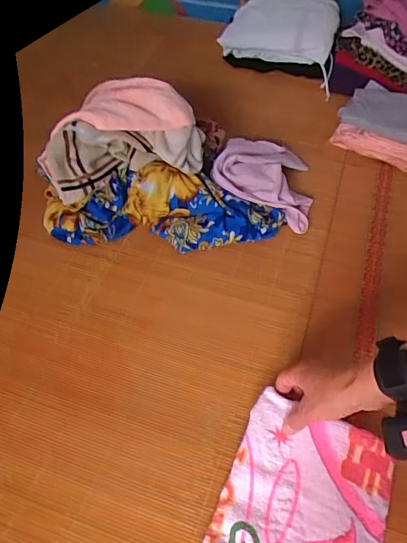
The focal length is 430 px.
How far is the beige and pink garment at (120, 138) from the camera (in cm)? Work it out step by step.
Opposite edges: (38, 159), (195, 119)
Real span ≈ 26.6 cm
Span in the image = √((195 - 38)² + (159 - 119)²) = 162 px
Depth = focal length × real span / span in the image = 430 × 26.6 / 162 = 70.6 cm
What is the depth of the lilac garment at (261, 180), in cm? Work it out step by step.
Opposite edges: (222, 150), (312, 205)
Real span ≈ 18.3 cm
Span in the image = √((312 - 222)² + (205 - 150)²) = 105 px
Depth = focal length × real span / span in the image = 430 × 18.3 / 105 = 74.9 cm
